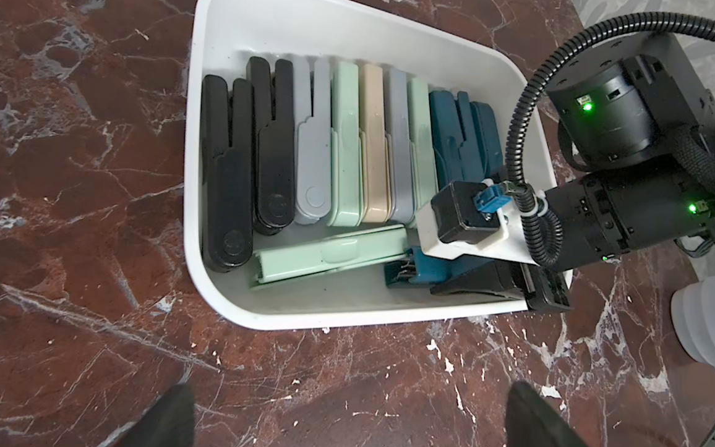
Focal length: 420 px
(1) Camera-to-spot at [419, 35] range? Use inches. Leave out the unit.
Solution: 15.2
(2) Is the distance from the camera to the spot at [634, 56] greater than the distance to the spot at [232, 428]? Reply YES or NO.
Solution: NO.
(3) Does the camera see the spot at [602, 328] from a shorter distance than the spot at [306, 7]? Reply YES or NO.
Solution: NO.
